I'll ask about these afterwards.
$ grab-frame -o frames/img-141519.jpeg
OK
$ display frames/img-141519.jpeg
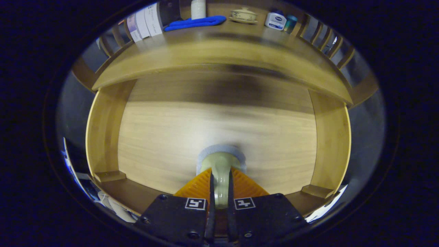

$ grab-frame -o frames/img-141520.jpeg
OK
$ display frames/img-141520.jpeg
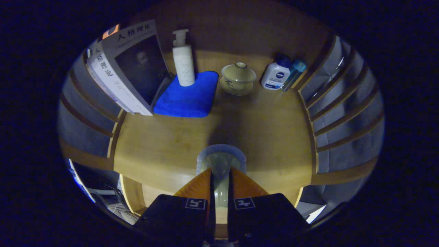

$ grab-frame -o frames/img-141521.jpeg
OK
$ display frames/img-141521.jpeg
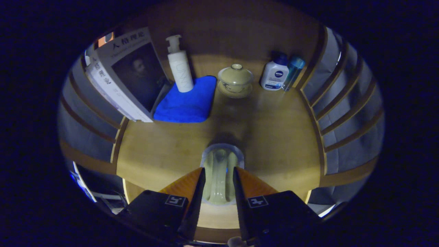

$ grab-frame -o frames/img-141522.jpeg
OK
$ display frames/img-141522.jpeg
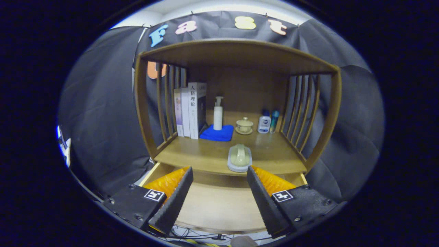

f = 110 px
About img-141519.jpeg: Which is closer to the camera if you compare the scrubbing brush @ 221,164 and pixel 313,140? The scrubbing brush @ 221,164.
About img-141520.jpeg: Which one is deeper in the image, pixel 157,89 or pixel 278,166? Pixel 157,89.
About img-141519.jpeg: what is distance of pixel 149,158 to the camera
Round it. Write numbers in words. Fifteen centimetres.
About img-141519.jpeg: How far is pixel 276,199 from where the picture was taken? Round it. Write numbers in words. Five centimetres.
